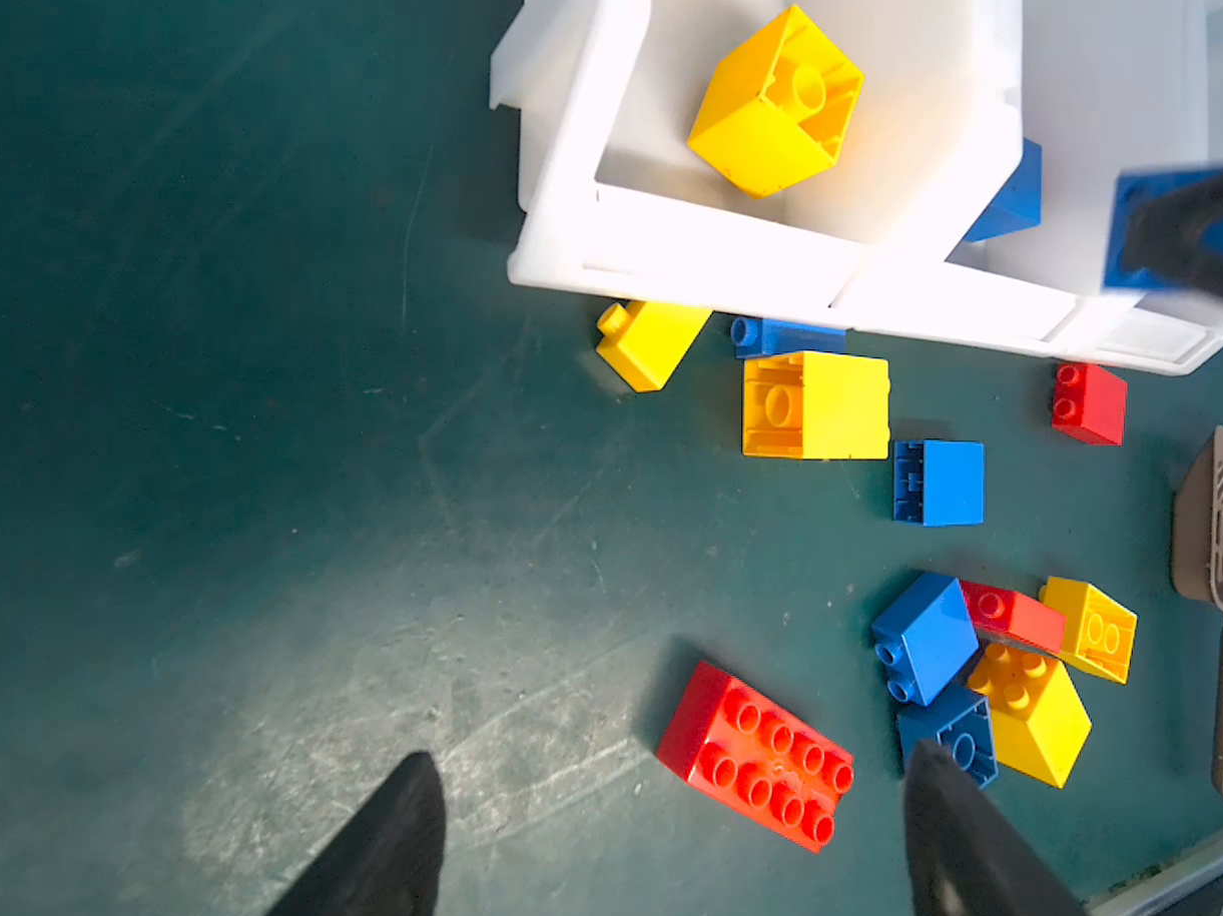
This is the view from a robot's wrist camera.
The yellow brick near (1100, 630) stays put; if you carried the yellow lego near (813, 395) there, would you move it right or left across the image? Format: JSON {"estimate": "right"}
Compared with 0.06 m, is the blue brick near (927, 638) wider? Format: JSON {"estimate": false}
Is the blue brick near (927, 638) down or up from the yellow lego near (813, 395) as it appears in the image? Format: JSON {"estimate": "down"}
Is the yellow lego near (813, 395) down or up from the yellow brick near (1100, 630), going by the image? Format: JSON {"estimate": "up"}
